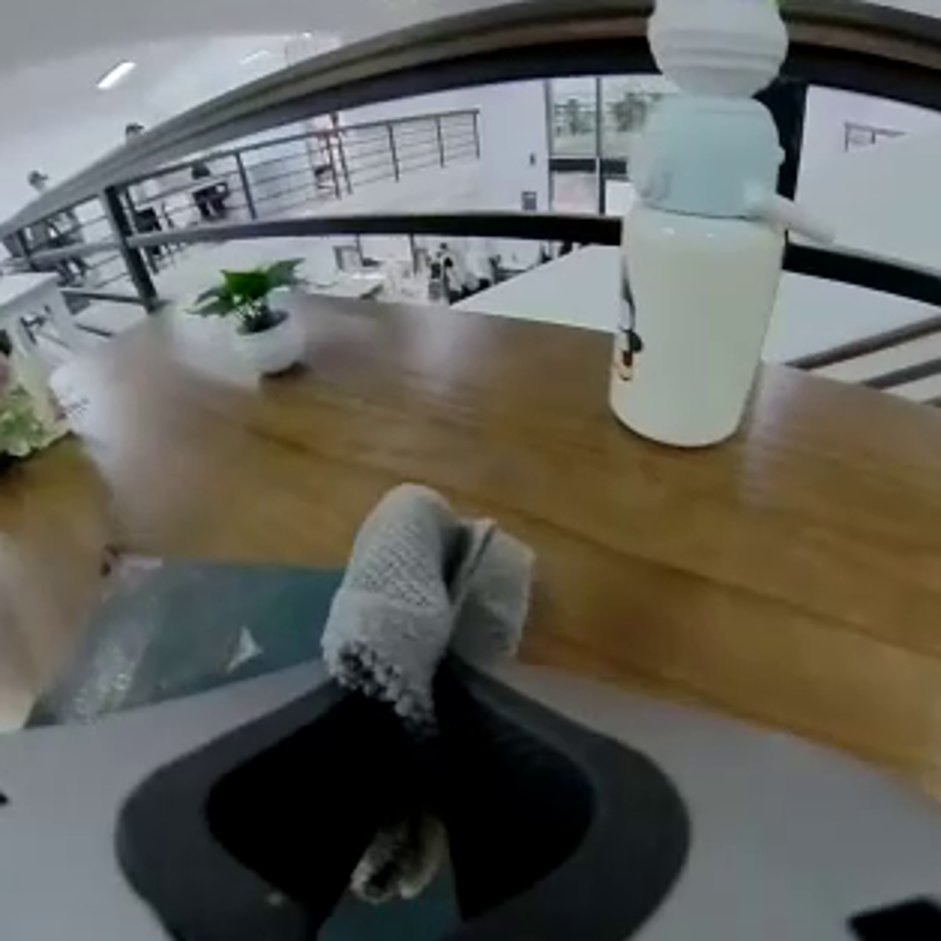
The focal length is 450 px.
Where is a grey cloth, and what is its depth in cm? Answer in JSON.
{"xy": [433, 582], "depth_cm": 10.3}
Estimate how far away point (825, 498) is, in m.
0.19
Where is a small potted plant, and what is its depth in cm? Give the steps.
Pixel: (265, 328)
Edges: (245, 269), (248, 362)
Apparent size = √((248 − 245)² + (362 − 269)²) = 93 px
Real size ≈ 7.8 cm
Distance from the camera = focal length × real size ÷ apparent size = 450 × 7.8 ÷ 93 = 37.7 cm
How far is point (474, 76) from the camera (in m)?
0.40
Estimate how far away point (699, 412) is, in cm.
22.2
